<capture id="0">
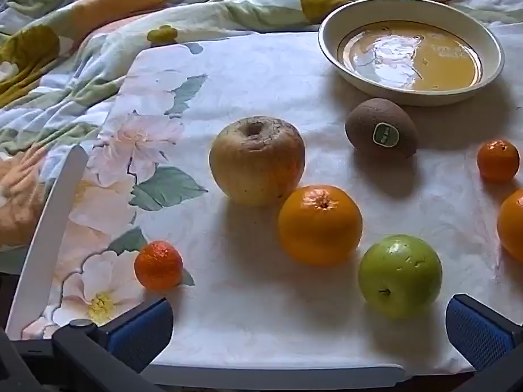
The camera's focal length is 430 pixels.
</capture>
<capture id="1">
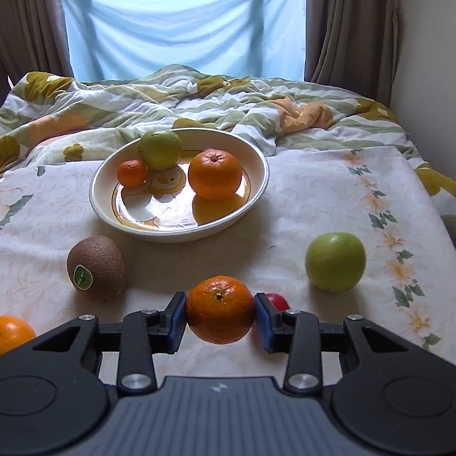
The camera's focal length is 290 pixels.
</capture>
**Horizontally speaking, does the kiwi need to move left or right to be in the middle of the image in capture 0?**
Left.

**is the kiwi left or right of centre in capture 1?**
Left.

